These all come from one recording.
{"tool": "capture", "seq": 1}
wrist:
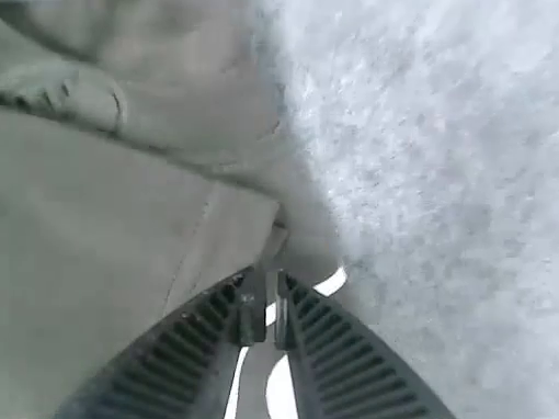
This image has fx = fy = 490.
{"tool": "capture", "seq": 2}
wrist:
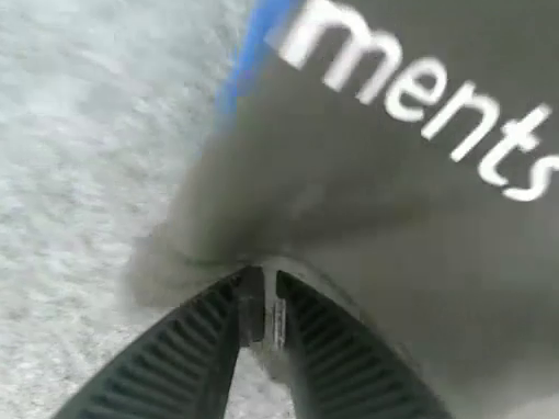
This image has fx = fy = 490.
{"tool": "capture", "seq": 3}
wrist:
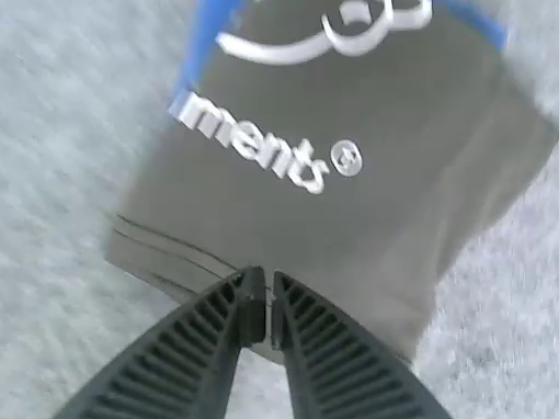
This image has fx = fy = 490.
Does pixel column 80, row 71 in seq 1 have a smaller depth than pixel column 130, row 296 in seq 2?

yes

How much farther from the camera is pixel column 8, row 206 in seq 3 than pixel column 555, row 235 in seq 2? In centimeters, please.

10.9 centimeters

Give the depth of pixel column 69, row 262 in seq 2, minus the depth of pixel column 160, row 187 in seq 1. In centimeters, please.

3.5 centimeters

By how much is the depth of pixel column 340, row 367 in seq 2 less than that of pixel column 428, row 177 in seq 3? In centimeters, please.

12.7 centimeters

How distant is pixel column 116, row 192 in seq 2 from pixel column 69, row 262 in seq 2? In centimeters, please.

3.4 centimeters

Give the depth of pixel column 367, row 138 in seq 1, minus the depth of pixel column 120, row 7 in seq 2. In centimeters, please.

2.2 centimeters

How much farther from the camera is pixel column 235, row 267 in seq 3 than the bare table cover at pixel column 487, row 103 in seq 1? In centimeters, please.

6.6 centimeters

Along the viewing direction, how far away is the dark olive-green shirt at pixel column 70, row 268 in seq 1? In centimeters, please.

13.8 centimeters

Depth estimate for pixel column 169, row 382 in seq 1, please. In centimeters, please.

9.1 centimeters

